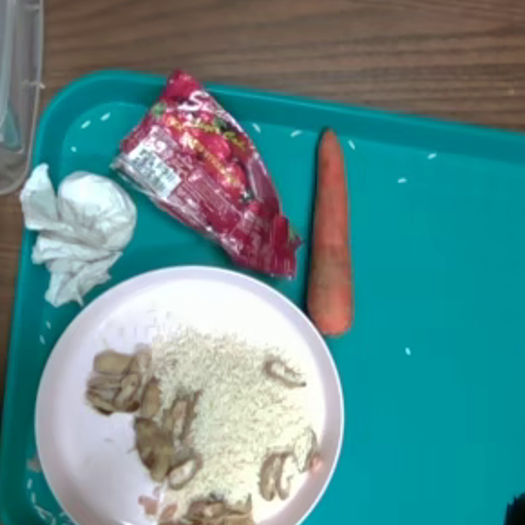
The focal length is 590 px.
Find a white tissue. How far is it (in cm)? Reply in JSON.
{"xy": [82, 218], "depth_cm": 33.3}
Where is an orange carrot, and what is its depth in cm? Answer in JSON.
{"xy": [330, 263], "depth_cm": 35.6}
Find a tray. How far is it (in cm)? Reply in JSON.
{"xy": [504, 221], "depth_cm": 39.4}
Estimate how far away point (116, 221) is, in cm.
33.8
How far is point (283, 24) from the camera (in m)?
0.379
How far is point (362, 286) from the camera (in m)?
0.384
